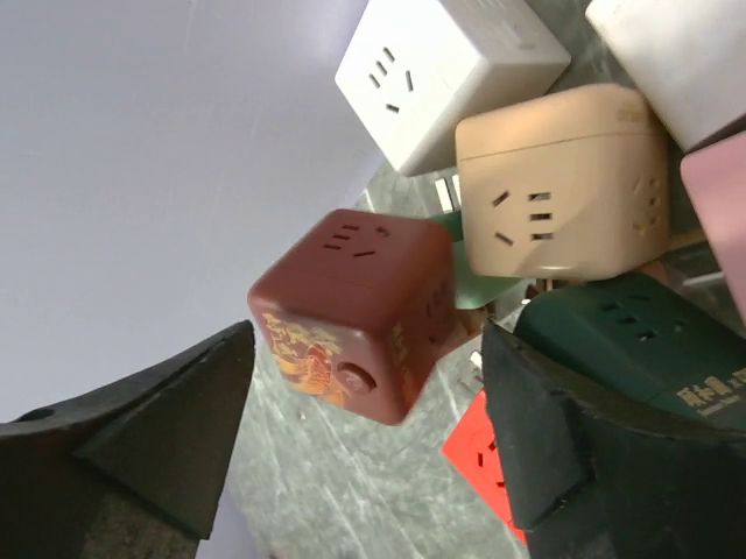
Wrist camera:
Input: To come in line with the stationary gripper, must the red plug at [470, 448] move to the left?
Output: Yes
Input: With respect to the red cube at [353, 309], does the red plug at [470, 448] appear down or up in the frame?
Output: Down
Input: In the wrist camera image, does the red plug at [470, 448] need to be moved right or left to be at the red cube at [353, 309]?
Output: Left
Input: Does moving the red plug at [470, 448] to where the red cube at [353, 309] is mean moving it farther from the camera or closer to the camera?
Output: Closer
